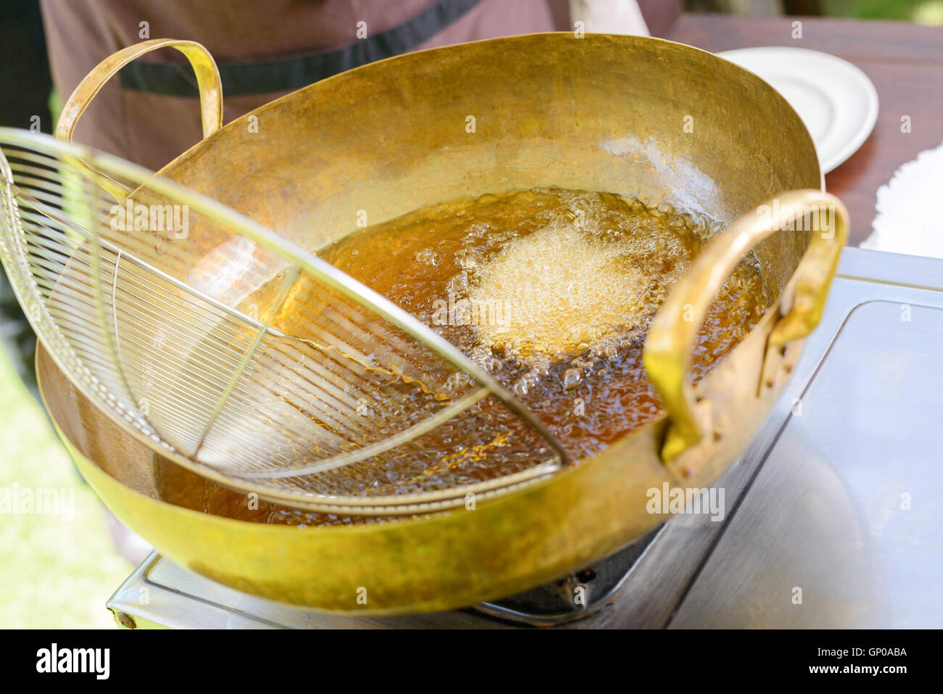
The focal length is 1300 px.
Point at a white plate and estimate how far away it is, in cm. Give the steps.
Location: (819, 96)
Edge pixels: (739, 49), (866, 135)
Apparent span = sqrt((866 - 739)^2 + (135 - 49)^2) = 153 px
Physical span: about 11.2 cm
Depth = focal length * physical span / apparent span = 1300 * 11.2 / 153 = 95.2 cm
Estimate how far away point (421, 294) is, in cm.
74.3
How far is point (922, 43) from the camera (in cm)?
101.6
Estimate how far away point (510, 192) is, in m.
0.821
